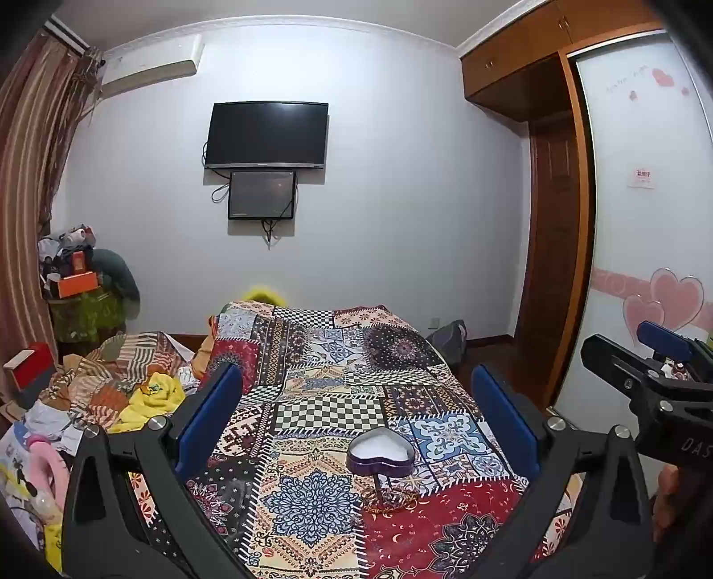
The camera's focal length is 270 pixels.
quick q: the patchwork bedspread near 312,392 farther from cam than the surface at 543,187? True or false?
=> False.
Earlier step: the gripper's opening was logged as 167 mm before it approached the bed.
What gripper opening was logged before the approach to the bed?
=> 167 mm
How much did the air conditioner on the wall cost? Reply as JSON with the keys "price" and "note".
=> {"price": null, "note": "The photo can't show what the air conditioner cost."}
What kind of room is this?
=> It is a bedroom with a large bed in the middle.
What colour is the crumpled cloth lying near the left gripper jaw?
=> Bright yellow
